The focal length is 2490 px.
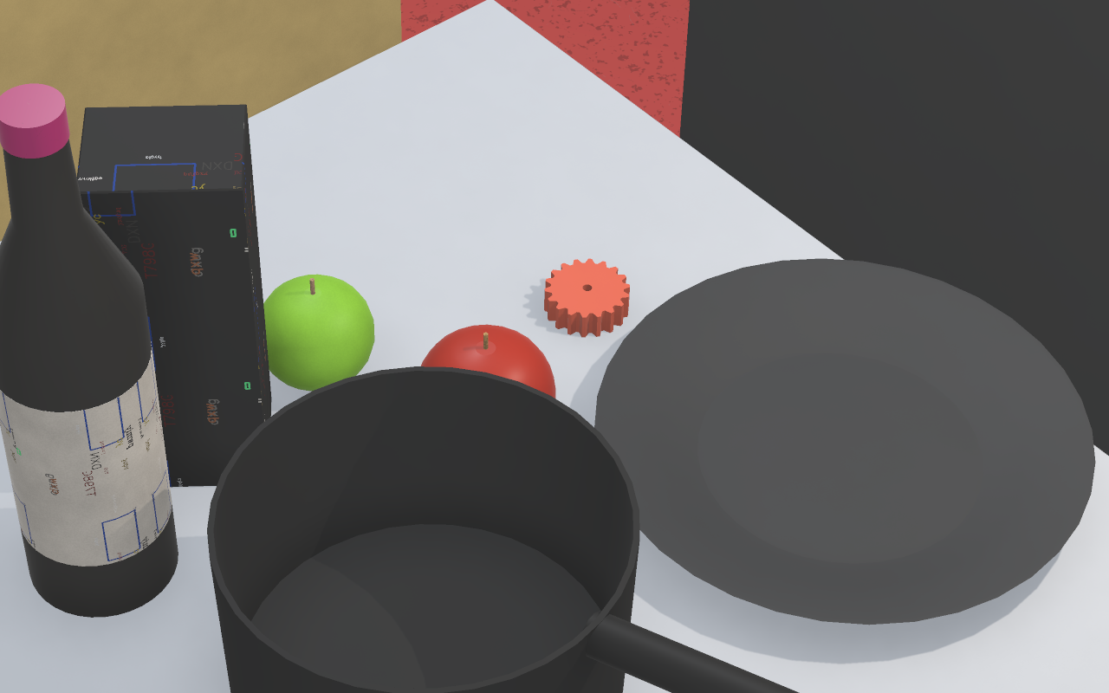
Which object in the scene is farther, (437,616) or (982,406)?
(982,406)

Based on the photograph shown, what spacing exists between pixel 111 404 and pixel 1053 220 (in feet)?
2.281

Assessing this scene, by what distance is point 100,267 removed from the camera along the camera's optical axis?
1.122 m

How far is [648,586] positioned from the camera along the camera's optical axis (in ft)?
4.192

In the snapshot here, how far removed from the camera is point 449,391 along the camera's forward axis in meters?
1.232

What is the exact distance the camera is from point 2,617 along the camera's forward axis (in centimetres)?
125.4

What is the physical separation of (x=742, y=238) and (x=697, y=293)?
0.265ft

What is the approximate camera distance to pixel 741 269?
1.412 m

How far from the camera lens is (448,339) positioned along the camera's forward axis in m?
1.312

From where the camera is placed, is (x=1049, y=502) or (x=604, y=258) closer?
(x=1049, y=502)

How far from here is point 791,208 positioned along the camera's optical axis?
5.960 feet

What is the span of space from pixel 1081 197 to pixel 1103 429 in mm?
176

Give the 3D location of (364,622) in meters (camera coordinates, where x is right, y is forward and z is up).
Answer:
(-0.095, 1.252, -0.138)

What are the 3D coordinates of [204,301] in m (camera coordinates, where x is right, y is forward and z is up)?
(-0.172, 1.223, 0.022)

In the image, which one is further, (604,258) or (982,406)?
(604,258)

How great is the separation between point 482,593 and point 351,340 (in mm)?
164

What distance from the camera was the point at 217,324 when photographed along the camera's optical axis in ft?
4.051
